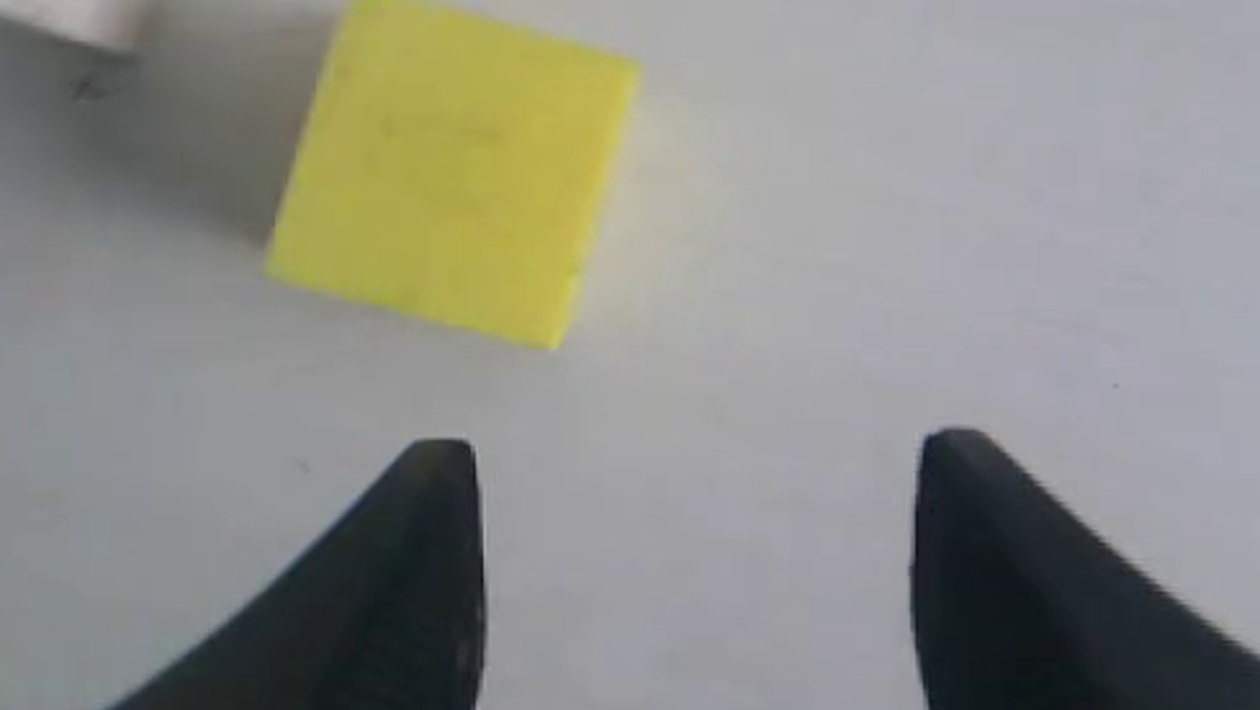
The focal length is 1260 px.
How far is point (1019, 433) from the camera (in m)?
0.31
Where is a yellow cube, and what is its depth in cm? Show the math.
Location: (461, 135)
Edges: (411, 312), (493, 22)
Apparent size = √((493 − 411)² + (312 − 22)²) = 301 px
Actual size ≈ 6.0 cm
Depth = focal length × actual size / apparent size = 1260 × 6.0 / 301 = 25.1 cm
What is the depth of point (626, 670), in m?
0.31
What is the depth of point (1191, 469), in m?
0.31
